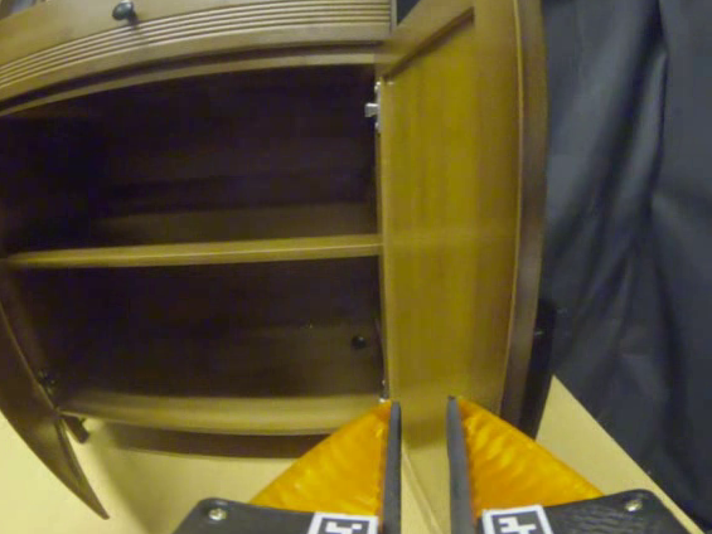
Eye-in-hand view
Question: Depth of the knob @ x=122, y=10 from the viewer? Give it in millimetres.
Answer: about 232 mm

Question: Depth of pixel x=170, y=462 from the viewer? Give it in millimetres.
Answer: about 432 mm

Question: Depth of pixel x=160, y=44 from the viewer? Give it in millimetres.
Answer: about 256 mm

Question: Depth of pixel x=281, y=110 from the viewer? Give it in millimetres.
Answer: about 503 mm

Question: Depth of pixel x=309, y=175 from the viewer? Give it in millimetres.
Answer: about 541 mm

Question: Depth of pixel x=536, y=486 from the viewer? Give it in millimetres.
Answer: about 80 mm

